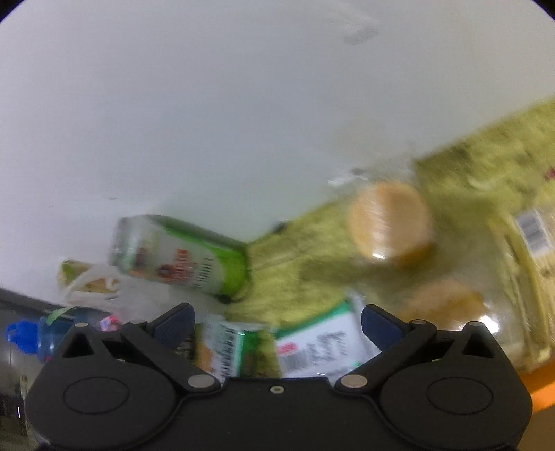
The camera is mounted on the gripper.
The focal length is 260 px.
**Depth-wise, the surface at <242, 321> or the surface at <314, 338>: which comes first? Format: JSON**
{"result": "surface at <314, 338>"}

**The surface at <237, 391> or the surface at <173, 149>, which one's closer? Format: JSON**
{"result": "surface at <237, 391>"}

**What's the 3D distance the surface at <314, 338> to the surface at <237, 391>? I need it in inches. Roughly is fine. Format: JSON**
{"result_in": 7}

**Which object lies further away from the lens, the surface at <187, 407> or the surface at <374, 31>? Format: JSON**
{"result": "surface at <374, 31>"}

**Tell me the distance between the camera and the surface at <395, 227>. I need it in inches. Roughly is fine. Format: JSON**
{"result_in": 7}

